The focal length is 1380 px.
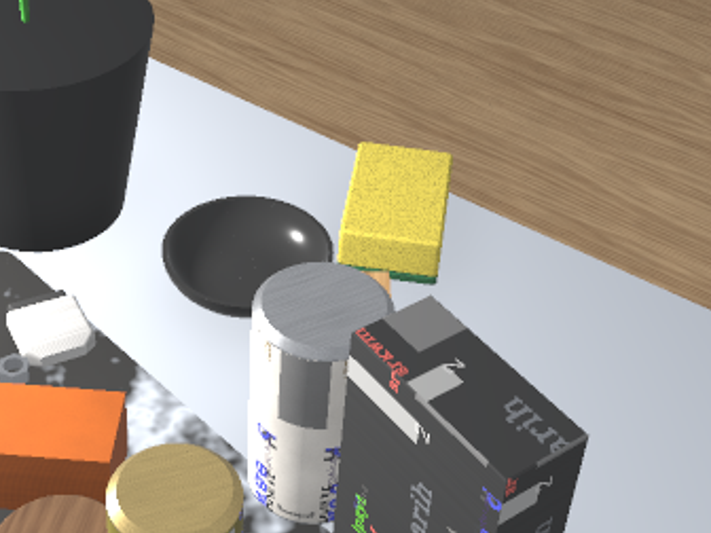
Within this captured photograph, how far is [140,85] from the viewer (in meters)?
0.796

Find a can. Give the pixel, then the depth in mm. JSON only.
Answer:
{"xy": [303, 383], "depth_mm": 623}

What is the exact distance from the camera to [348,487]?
0.602 meters

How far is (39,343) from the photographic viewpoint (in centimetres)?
75.6

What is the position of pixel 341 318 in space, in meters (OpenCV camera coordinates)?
(-0.006, 0.023, 0.627)

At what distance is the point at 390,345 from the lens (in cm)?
54.4

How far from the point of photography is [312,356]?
61.2 cm

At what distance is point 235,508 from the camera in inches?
20.82

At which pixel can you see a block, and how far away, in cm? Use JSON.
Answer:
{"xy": [43, 443], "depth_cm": 66.4}

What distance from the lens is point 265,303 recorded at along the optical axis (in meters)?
0.631

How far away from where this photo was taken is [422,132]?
7.850ft
